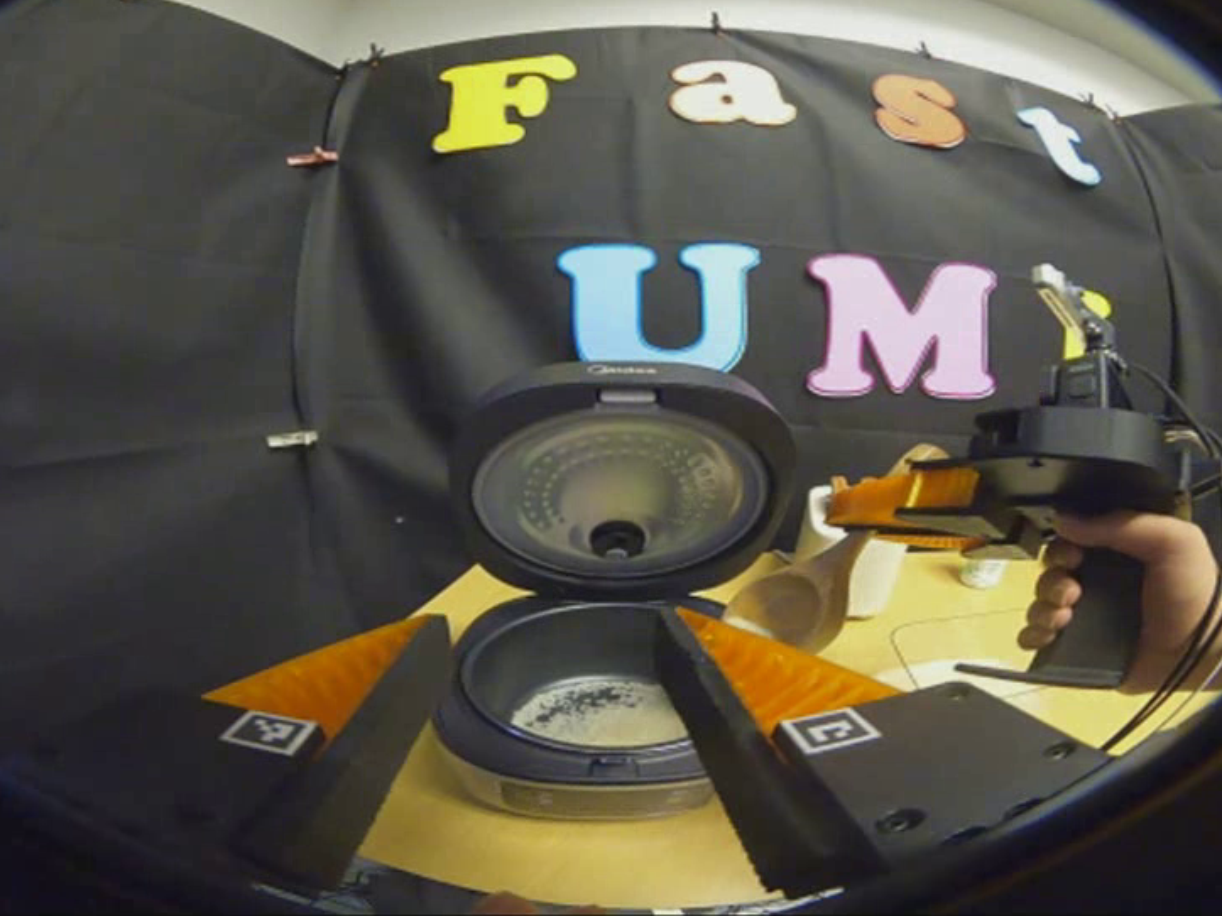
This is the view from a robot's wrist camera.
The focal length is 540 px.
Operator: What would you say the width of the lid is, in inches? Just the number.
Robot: 9.3
